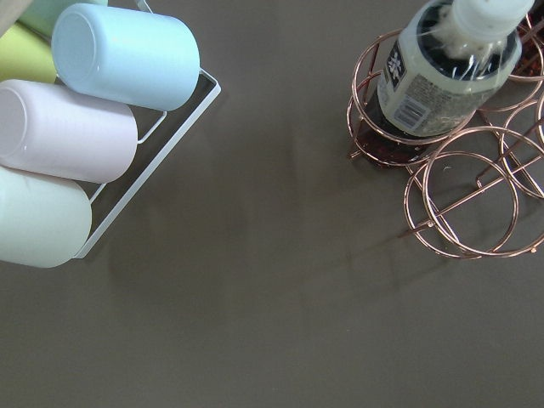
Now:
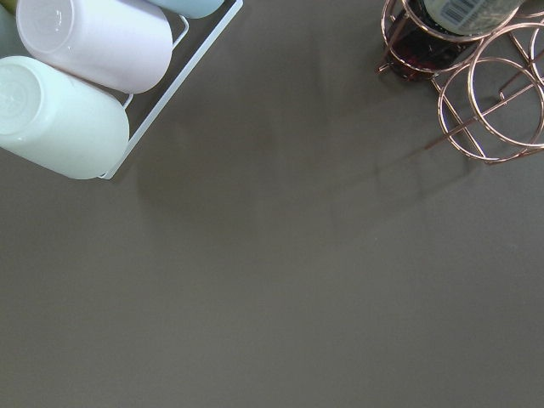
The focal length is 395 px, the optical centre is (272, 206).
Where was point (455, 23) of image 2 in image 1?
[409, 126]
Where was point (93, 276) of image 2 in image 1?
[57, 359]
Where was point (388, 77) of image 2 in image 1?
[361, 163]
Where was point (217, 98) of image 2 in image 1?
[191, 180]
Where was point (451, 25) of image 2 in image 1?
[406, 127]
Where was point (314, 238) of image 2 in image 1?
[283, 327]
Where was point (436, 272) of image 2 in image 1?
[412, 370]
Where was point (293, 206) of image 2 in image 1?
[263, 292]
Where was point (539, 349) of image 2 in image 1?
out of view
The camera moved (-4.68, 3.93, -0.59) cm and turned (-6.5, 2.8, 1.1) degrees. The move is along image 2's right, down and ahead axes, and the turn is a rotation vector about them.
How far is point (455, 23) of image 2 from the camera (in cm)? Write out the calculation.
Same point in image 1: (409, 126)
Lens distortion: small
With the camera's turn undone = (409, 126) rotated by (6.5, -2.8, -1.1) degrees = (389, 77)
Parallax in x = 389 - 455 = -66 px
Pixels from centre = 389 - 272 = 117 px
Depth = (focal length * move right - pixels from centre * move ahead) / parallax = (395 * (-4.68) - 117 * (-0.59)) / (-66) = (-1848.6 - (-69.03)) / (-66) = -1779.57 / (-66) = 27.0 cm
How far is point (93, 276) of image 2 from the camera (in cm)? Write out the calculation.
Same point in image 1: (57, 359)
Lens distortion: small
With the camera's turn undone = (57, 359) rotated by (6.5, -2.8, -1.1) degrees = (43, 317)
Parallax in x = 43 - 93 = -50 px
Pixels from centre = 43 - 272 = -229 px
Depth = (focal length * move right - pixels from centre * move ahead) / parallax = (395 * (-4.68) - (-229) * (-0.59)) / (-50) = (-1848.6 - 135.11) / (-50) = -1983.71 / (-50) = 39.7 cm
